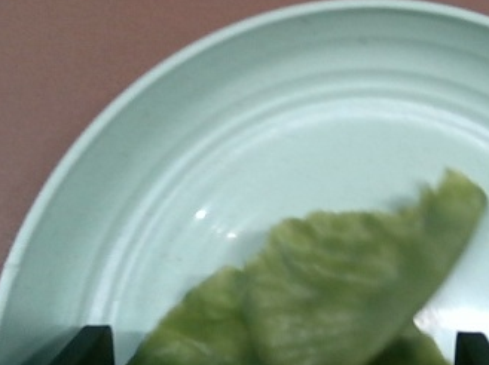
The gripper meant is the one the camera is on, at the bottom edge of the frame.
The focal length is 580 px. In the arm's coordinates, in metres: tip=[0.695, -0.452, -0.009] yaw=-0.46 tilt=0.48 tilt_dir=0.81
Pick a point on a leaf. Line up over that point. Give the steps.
Leaf: pixel (318, 359)
Spot straight below the gripper: (286, 358)
Gap right in the image ≈ 0.007 m
Gap up in the image ≈ 0.000 m
Image right, in the arm's axes = (cos(yaw), sin(yaw)) = (cos(-0.46), sin(-0.46)) = (0.896, -0.444)
Image up, in the arm's axes = (-sin(yaw), cos(yaw)) = (0.444, 0.896)
Move = gap right × image right + gap up × image up = 0.007 × (0.896, -0.444) + 0.000 × (0.444, 0.896) = (0.006, -0.003) m
Goal = tip + move = (0.695, -0.452) + (0.006, -0.003) = (0.701, -0.455) m
Length of the move = √(0.006² + (-0.003)²) = 0.007 m
Already lined up (within 0.02 m)? 0.007 < 0.02, so yes
